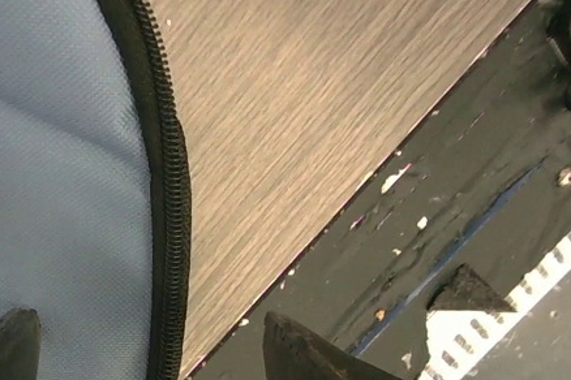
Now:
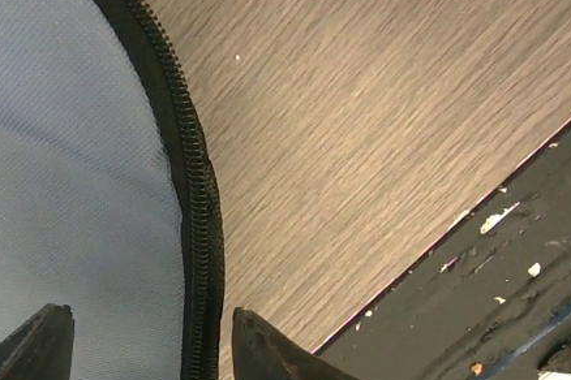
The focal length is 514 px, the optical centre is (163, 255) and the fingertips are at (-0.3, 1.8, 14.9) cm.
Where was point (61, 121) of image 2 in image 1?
[20, 78]
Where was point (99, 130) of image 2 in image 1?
[65, 87]
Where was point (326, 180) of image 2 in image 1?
[253, 146]
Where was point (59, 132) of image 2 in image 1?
[16, 89]
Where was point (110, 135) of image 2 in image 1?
[76, 93]
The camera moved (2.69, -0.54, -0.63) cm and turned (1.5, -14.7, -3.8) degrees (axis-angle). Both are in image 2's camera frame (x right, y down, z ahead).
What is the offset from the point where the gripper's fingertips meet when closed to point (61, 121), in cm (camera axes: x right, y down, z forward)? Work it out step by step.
Match in image 1: (20, 78)
Lens distortion: small
With the camera's turn undone = (20, 78) rotated by (-1.5, 14.7, 3.8) degrees = (167, 94)
Shift in x = 167 - 61 = 106 px
Pixels from centre = 167 - 163 = 4 px
Depth = (focal length * move right - pixels from centre * move ahead) / shift = (514 * 2.69 - 4 * (-0.63)) / 106 = (1382.66 - (-2.52)) / 106 = 1385.18 / 106 = 13.1 cm
Right of the camera = (x - centre x) * depth / focal length = (61 - 163) * 13.1 / 514 = -2.6 cm
Down from the camera = (y - centre y) * depth / focal length = (121 - 255) * 13.1 / 514 = -3.4 cm
From the fingertips = (right, down, depth) - fingertips = (-2.6, -3.4, 13.1) - (-0.3, 1.8, 14.9) = (-2.3, -5.2, -1.8) cm
Would closing now pinch that exact spot? no
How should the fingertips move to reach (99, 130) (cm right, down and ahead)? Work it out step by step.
Match in image 1: (65, 87)
Lens distortion: small
With the camera's turn undone = (65, 87) rotated by (-1.5, 14.7, 3.8) degrees = (209, 102)
Shift in x = 209 - 99 = 110 px
Pixels from centre = 209 - 163 = 46 px
Depth = (focal length * move right - pixels from centre * move ahead) / shift = (514 * 2.69 - 46 * (-0.63)) / 110 = (1382.66 - (-28.98)) / 110 = 1411.64 / 110 = 12.8 cm
Right of the camera = (x - centre x) * depth / focal length = (99 - 163) * 12.8 / 514 = -1.6 cm
Down from the camera = (y - centre y) * depth / focal length = (130 - 255) * 12.8 / 514 = -3.1 cm
From the fingertips = (right, down, depth) - fingertips = (-1.6, -3.1, 12.8) - (-0.3, 1.8, 14.9) = (-1.3, -4.9, -2.1) cm
Would closing now pinch that exact spot? no
